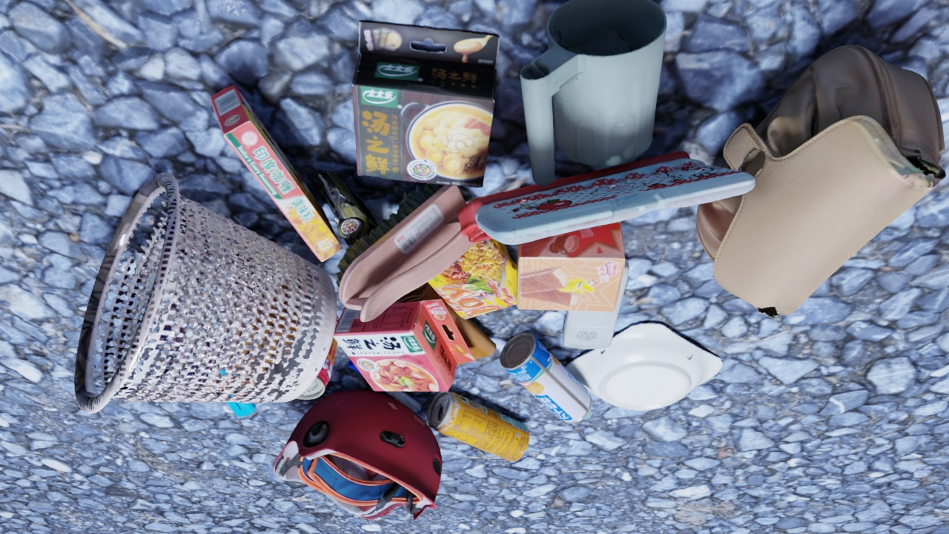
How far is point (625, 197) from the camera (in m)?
0.517
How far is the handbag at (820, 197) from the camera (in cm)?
53.8
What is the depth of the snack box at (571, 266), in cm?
64.8
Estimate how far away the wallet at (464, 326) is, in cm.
82.2
